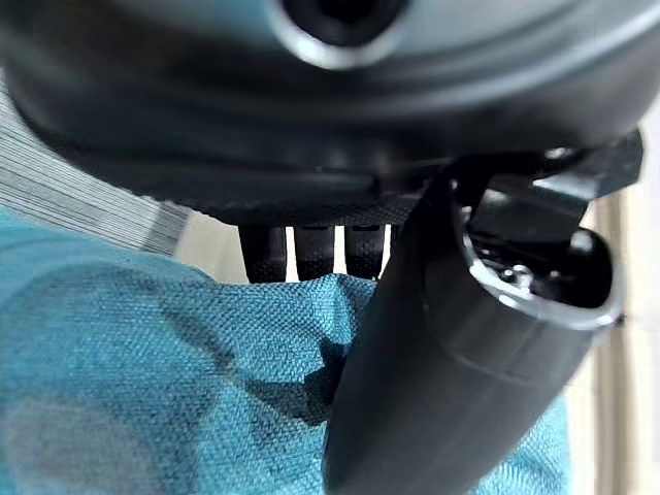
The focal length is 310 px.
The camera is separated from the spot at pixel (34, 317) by 0.104 metres.
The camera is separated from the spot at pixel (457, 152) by 0.062 metres.
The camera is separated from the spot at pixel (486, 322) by 0.063 metres.
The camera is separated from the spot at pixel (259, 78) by 0.050 metres.
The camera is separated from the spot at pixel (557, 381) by 0.069 metres.
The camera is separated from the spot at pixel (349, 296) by 0.107 metres.
